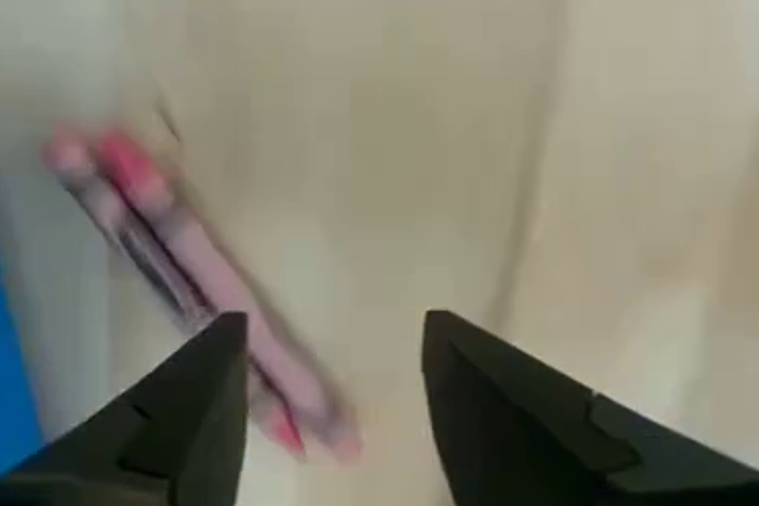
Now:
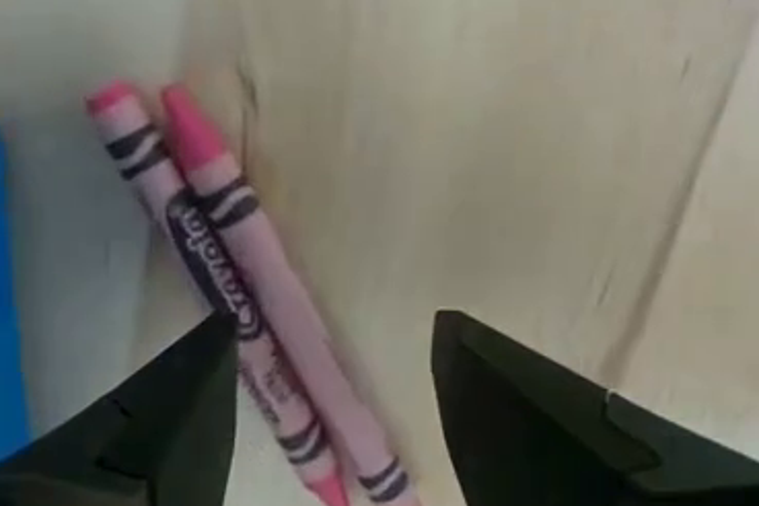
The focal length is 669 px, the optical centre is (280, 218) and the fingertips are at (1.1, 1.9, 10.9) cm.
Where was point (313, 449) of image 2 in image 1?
[265, 402]
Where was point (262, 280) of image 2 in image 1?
[202, 273]
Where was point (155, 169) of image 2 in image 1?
[103, 195]
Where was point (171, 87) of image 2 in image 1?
[108, 133]
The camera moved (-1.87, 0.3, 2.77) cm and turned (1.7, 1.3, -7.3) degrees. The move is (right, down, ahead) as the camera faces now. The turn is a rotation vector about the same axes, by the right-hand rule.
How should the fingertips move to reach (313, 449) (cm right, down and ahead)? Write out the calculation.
Same point in image 1: (265, 402)
Lens distortion: small
Without the rotation = (265, 402) rotated by (-1.7, -1.3, 7.3) degrees = (225, 419)
Disparity in x = 225 - 313 = -88 px
Pixels from centre = 225 - 280 = -55 px
Depth = (focal length * move right - pixels from centre * move ahead) / disparity = (669 * (-1.87) - (-55) * 2.77) / (-88) = (-1251.03 - (-152.35)) / (-88) = -1098.68 / (-88) = 12.5 cm
Right of the camera = (x - centre x) * depth / focal length = (313 - 280) * 12.5 / 669 = 0.6 cm
Down from the camera = (y - centre y) * depth / focal length = (449 - 218) * 12.5 / 669 = 4.3 cm
From the fingertips = (right, down, depth) - fingertips = (0.6, 4.3, 12.5) - (1.1, 1.9, 10.9) = (-0.5, 2.4, 1.6) cm
Between the fingers? no
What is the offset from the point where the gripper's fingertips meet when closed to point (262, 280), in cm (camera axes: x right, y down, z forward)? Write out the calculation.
Same point in image 1: (202, 273)
Lens distortion: small
Without the rotation = (202, 273) rotated by (-1.7, -1.3, 7.3) degrees = (179, 282)
Disparity in x = 179 - 262 = -83 px
Pixels from centre = 179 - 280 = -101 px
Depth = (focal length * move right - pixels from centre * move ahead) / disparity = (669 * (-1.87) - (-101) * 2.77) / (-83) = (-1251.03 - (-279.77)) / (-83) = -971.26 / (-83) = 11.7 cm
Right of the camera = (x - centre x) * depth / focal length = (262 - 280) * 11.7 / 669 = -0.3 cm
Down from the camera = (y - centre y) * depth / focal length = (280 - 218) * 11.7 / 669 = 1.1 cm
From the fingertips = (right, down, depth) - fingertips = (-0.3, 1.1, 11.7) - (1.1, 1.9, 10.9) = (-1.4, -0.8, 0.8) cm
Between the fingers? maybe
